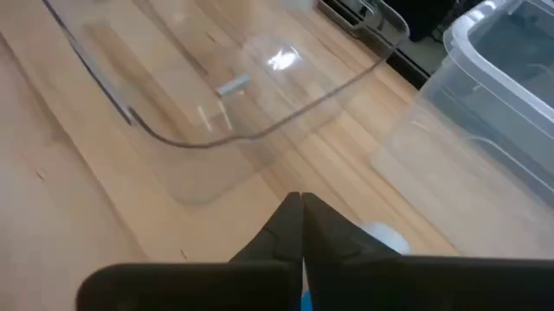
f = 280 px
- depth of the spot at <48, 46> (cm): 28.0
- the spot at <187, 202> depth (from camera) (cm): 23.3
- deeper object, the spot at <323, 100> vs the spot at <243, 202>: spot at <323, 100>
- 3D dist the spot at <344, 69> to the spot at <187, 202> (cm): 26.4
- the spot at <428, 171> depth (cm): 24.7
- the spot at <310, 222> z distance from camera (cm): 8.2
